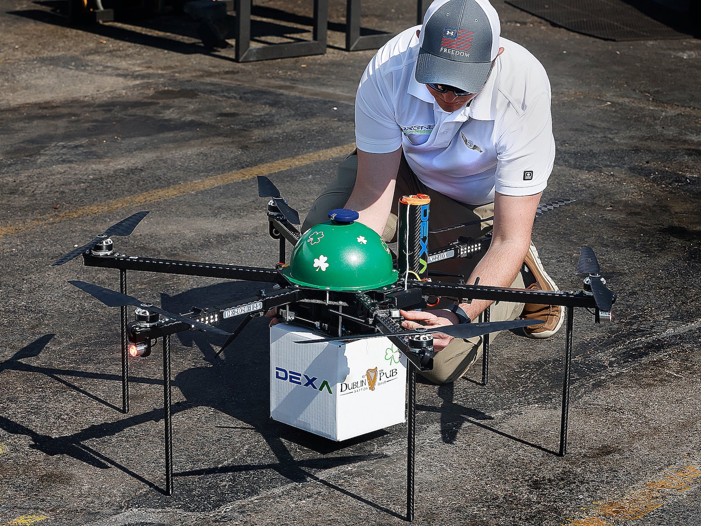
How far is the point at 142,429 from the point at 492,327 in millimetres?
1680

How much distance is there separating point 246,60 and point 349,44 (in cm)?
162

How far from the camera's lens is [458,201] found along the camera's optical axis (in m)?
4.37

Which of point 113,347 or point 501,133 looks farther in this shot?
point 113,347

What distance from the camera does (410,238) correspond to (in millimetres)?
3406

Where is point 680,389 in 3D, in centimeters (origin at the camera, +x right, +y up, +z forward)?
(153, -59, 415)

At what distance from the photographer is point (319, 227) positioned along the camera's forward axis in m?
3.31

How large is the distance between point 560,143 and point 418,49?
16.1ft

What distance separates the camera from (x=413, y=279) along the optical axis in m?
3.42

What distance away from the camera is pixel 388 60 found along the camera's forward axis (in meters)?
3.96

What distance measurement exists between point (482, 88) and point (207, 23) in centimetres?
904

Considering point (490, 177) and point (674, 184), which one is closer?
point (490, 177)

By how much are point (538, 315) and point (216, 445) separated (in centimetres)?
169

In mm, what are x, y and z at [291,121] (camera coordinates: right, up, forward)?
(-588, 1412, 8954)

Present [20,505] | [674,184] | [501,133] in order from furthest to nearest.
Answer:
[674,184] > [501,133] > [20,505]

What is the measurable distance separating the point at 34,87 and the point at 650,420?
8248mm

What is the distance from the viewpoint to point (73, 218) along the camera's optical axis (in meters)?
6.31

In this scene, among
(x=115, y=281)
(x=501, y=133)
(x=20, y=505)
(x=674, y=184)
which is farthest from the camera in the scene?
(x=674, y=184)

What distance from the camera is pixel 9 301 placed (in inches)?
195

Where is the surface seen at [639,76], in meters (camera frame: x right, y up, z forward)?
(3.67, 2.37, 11.35)

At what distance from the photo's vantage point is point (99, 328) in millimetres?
4694

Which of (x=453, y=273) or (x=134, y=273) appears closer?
(x=453, y=273)

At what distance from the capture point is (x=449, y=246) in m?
3.94
